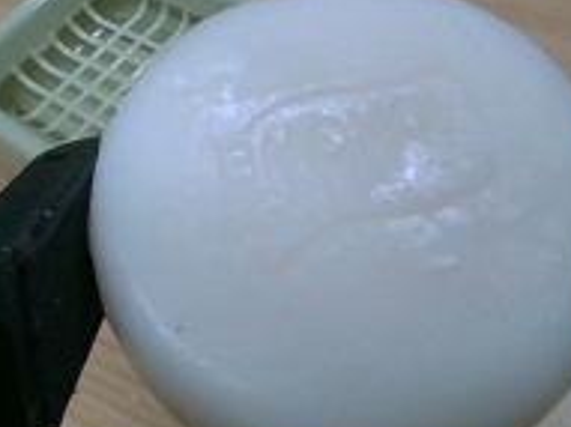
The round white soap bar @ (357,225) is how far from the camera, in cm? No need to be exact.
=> About 7cm from the camera.
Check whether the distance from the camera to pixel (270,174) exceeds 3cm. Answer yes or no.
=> yes
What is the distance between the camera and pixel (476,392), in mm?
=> Estimated at 69mm.
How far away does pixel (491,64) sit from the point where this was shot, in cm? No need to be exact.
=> 8cm, roughly.
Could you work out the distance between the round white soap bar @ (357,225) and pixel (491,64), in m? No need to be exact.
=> 0.03m or so.
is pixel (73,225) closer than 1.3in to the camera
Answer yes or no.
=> no
